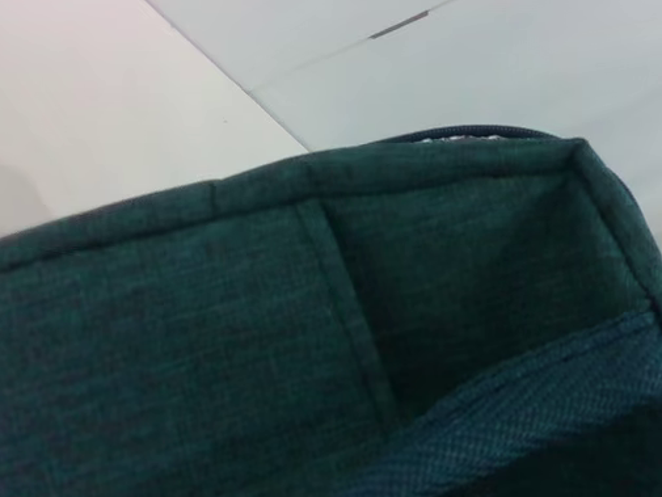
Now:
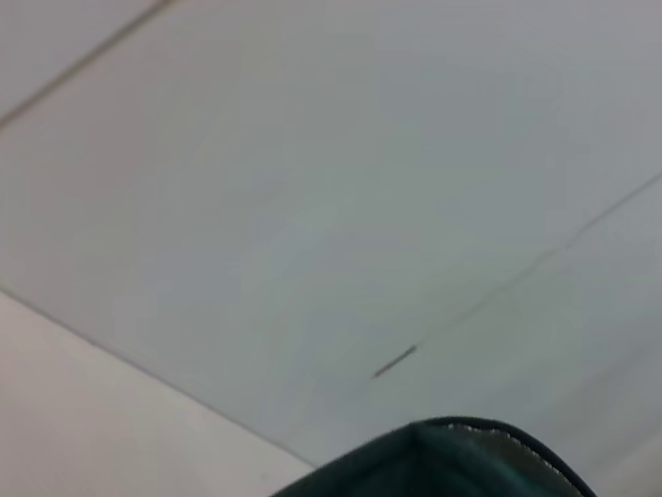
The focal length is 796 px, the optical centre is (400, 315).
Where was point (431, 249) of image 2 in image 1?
out of view
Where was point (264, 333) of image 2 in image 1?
out of view
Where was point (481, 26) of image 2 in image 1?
out of view
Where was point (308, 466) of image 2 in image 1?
[284, 128]
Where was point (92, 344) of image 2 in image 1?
out of view
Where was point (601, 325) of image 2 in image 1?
[650, 40]
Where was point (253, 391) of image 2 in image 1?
[229, 16]
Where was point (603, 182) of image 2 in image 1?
out of view
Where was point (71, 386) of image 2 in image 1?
out of view
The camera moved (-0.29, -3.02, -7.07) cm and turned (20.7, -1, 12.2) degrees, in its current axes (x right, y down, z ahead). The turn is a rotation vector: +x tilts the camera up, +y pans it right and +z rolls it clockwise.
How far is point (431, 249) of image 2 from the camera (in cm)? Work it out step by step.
Same point in image 1: out of view, so can't triangulate
Depth ≈ 55.4 cm
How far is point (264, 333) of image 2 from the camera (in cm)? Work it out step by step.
Same point in image 1: out of view, so can't triangulate
Depth ≈ 53.5 cm
